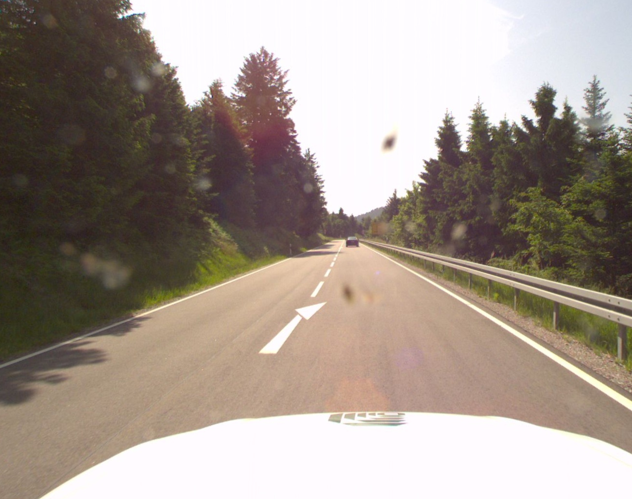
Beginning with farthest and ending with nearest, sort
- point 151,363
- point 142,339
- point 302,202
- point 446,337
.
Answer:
1. point 302,202
2. point 142,339
3. point 446,337
4. point 151,363

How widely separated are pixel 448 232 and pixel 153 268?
26.6m

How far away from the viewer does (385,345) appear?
662 centimetres

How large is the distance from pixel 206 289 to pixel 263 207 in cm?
3836

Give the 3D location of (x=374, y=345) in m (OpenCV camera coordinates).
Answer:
(0.86, 1.33, 6.67)

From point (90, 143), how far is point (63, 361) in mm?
10722

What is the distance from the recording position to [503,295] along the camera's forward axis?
1056 centimetres

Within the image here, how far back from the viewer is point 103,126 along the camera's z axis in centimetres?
1447

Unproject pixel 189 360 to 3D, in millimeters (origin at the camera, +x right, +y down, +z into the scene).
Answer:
(-1576, 1388, 6222)

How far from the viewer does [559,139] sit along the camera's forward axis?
30.4 metres

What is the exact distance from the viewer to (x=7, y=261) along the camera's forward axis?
1245 centimetres

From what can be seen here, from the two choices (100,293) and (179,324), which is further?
(100,293)

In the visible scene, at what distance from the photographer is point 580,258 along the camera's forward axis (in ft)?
60.2

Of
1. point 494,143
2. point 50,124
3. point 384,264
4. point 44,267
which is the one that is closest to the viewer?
point 44,267

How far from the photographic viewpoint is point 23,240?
13.8 metres

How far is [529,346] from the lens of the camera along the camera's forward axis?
618cm

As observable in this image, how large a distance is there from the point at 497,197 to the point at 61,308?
28.1 metres

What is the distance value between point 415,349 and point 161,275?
1328 centimetres

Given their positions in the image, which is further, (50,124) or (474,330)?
(50,124)

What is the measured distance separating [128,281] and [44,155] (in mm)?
4176

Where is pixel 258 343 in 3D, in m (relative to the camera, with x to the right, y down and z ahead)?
(-0.79, 1.34, 6.97)

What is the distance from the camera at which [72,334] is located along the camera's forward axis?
912cm

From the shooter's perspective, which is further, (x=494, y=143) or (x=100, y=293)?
(x=494, y=143)
